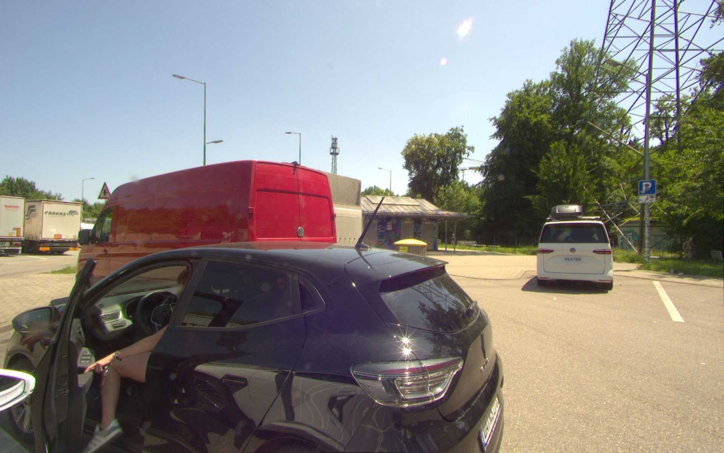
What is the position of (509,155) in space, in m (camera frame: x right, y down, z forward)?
(19.71, -10.03, 49.64)

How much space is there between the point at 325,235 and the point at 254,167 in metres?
1.61

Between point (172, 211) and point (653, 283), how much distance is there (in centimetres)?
1374

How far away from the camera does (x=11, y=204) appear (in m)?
24.9

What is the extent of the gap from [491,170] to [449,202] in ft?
26.5

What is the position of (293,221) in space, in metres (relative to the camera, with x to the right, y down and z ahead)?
(-1.01, -0.18, 5.45)

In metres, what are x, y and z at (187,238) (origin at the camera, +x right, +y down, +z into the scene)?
(-2.67, 0.07, 5.65)

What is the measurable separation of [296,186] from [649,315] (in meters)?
6.84

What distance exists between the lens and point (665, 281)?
1196 cm

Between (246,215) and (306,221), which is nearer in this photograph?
(246,215)

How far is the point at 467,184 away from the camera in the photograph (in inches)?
2605

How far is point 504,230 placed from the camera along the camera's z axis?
5406cm

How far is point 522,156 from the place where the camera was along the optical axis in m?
49.8

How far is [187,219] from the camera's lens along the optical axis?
570cm

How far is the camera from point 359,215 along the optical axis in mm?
9425

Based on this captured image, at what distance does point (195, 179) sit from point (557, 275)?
9.20m

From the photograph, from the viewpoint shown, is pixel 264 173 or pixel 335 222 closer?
pixel 264 173

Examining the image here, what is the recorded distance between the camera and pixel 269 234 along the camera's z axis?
508cm

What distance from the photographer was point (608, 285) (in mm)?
9904

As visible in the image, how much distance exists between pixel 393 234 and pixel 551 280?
1974cm

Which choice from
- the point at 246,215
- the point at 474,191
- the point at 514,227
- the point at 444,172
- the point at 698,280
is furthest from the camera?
the point at 474,191

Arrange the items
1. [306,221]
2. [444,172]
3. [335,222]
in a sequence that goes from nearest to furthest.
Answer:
[306,221], [335,222], [444,172]

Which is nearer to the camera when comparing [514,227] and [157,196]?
[157,196]
